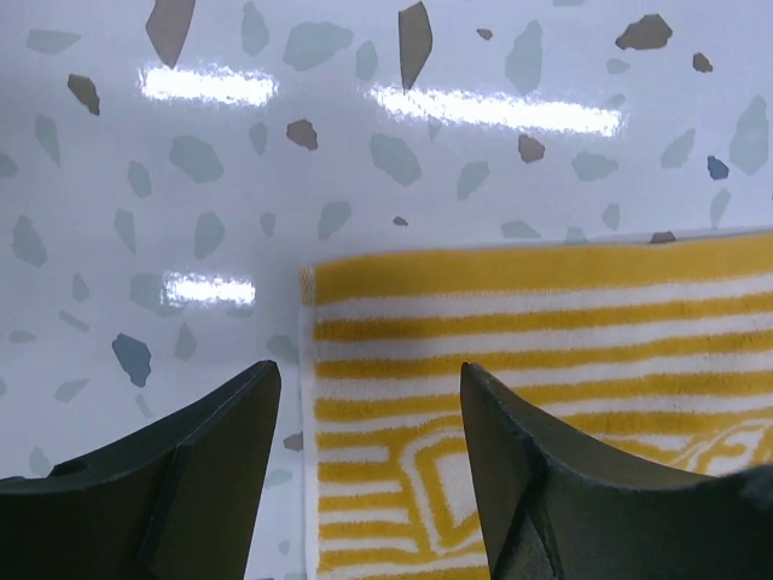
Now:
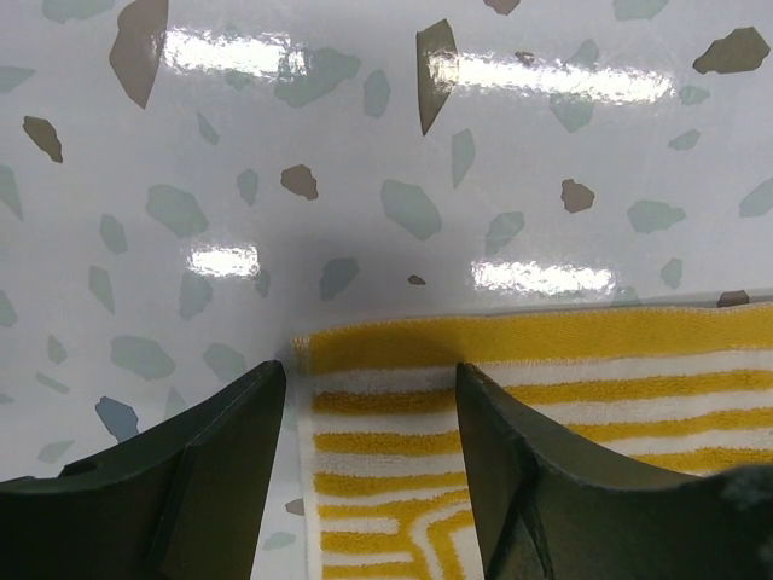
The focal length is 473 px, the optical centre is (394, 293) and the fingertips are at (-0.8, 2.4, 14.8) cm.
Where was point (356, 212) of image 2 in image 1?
[350, 160]
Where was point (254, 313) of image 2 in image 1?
[261, 250]
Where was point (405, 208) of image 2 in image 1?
[390, 158]
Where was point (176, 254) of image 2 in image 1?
[194, 197]
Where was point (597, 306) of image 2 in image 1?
[554, 243]
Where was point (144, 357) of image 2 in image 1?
[160, 294]
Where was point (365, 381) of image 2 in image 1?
[361, 307]
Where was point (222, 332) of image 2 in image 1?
[232, 270]
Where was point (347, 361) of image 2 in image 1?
[346, 290]
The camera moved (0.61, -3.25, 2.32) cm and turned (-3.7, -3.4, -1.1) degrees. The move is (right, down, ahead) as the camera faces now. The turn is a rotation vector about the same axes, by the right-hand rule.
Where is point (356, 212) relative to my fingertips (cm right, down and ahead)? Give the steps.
In image 1: (350, 160)
Lens distortion: small
Corrected for the turn = (350, 160) rotated by (3.7, 3.4, 1.1) degrees = (380, 126)
Disparity in y = 126 - 212 = -86 px
Pixels from centre = 126 - 293 = -167 px
Depth = (focal length × move down - pixels from centre × move ahead) / disparity = (473 × (-3.25) - (-167) × 2.32) / (-86) = (-1537.25 - (-387.44)) / (-86) = -1149.81 / (-86) = 13.4 cm
Right of the camera = (x - centre x) × depth / focal length = (356 - 394) × 13.4 / 473 = -1.1 cm
Down from the camera = (y - centre y) × depth / focal length = (212 - 293) × 13.4 / 473 = -2.3 cm
From the fingertips = (right, down, depth) - fingertips = (-1.1, -2.3, 13.4) - (-0.8, 2.4, 14.8) = (-0.3, -4.7, -1.4) cm
Between the fingers? no
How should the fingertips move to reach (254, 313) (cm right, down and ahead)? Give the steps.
In image 1: (261, 250)
Lens distortion: small
Corrected for the turn = (261, 250) rotated by (3.7, 3.4, 1.1) degrees = (291, 218)
Disparity in y = 218 - 313 = -95 px
Pixels from centre = 218 - 293 = -75 px
Depth = (focal length × move down - pixels from centre × move ahead) / disparity = (473 × (-3.25) - (-75) × 2.32) / (-95) = (-1537.25 - (-174)) / (-95) = -1363.25 / (-95) = 14.3 cm
Right of the camera = (x - centre x) × depth / focal length = (254 - 394) × 14.3 / 473 = -4.2 cm
Down from the camera = (y - centre y) × depth / focal length = (313 - 293) × 14.3 / 473 = 0.6 cm
From the fingertips = (right, down, depth) - fingertips = (-4.2, 0.6, 14.3) - (-0.8, 2.4, 14.8) = (-3.4, -1.8, -0.5) cm
Between the fingers? maybe
